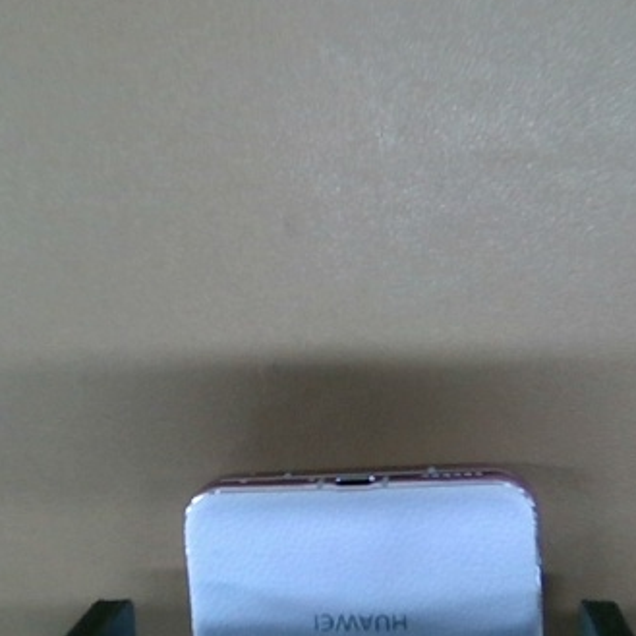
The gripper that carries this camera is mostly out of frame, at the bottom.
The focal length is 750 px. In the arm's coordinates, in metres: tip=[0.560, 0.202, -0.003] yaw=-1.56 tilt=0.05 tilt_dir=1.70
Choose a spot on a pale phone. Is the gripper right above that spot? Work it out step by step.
Pale phone: at (362, 635)
Going straight down, the gripper lands at: (357, 618)
Gap right in the picture ≈ 0.002 m
Gap up in the picture ≈ 0.001 m
Picture right, in the arm's axes = (cos(yaw), sin(yaw)) = (cos(-1.56), sin(-1.56)) = (0.011, -1.000)
Picture up, in the arm's axes = (-sin(yaw), cos(yaw)) = (1.000, 0.011)
Move = gap right * picture right + gap up * picture up = 0.002 * (0.011, -1.000) + 0.001 * (1.000, 0.011) = (0.001, -0.002) m
Target = tip + move = (0.560, 0.202) + (0.001, -0.002) = (0.561, 0.200) m
Distance to move = sqrt(0.001^2 + (-0.002)^2) = 0.002 m
Lined up (within 0.02 m)? 0.002 < 0.02, so yes
